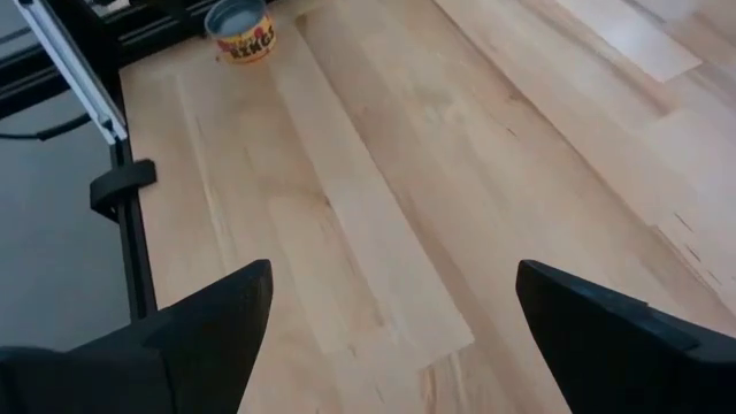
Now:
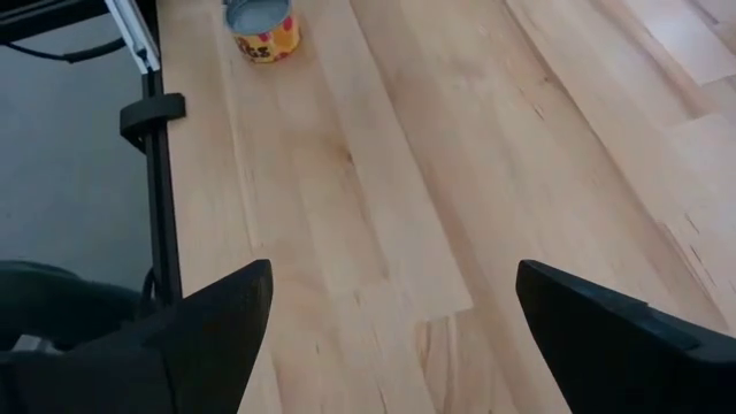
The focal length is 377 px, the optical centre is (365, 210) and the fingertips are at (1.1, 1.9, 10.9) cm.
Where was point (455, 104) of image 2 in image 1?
[427, 133]
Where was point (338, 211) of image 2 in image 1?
[322, 258]
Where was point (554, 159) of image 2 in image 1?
[534, 175]
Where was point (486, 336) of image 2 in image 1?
[493, 371]
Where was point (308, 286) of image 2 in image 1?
[299, 346]
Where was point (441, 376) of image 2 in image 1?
out of view
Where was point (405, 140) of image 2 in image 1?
[381, 177]
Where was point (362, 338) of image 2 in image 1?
[364, 394]
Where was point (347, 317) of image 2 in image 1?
[345, 374]
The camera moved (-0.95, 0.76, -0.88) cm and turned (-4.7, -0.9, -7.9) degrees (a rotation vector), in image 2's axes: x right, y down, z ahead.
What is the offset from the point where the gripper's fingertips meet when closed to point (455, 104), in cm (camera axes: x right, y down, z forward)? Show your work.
Match in image 1: (427, 133)
Lens distortion: small
Corrected for the turn = (427, 133) rotated by (4.7, 0.9, 7.9) degrees = (447, 110)
Shift in x = 447 - 455 = -8 px, too small to triangulate
Depth by eye ≈ 30.9 cm
Right of the camera ≈ 7.5 cm
Down from the camera ≈ -8.8 cm
Offset = (right, down, depth) - fingertips = (7.5, -8.8, 30.9) - (1.1, 1.9, 10.9) = (6.4, -10.7, 20.0) cm
Between the fingers? no
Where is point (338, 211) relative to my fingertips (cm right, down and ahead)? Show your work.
Match in image 1: (322, 258)
Lens distortion: small
Corrected for the turn = (322, 258) rotated by (4.7, 0.9, 7.9) degrees = (324, 221)
Shift in x = 324 - 338 = -14 px
Pixels from centre = 324 - 365 = -41 px
Depth = (focal length × move right - pixels from centre × move ahead) / shift = (377 × (-0.95) - (-41) × (-0.88)) / (-14) = (-358.15 - 36.08) / (-14) = -394.23 / (-14) = 28.2 cm
Right of the camera = (x - centre x) × depth / focal length = (338 - 365) × 28.2 / 377 = -2.0 cm
Down from the camera = (y - centre y) × depth / focal length = (211 - 210) × 28.2 / 377 = 0.1 cm
Offset = (right, down, depth) - fingertips = (-2.0, 0.1, 28.2) - (1.1, 1.9, 10.9) = (-3.1, -1.8, 17.3) cm
Between the fingers? no
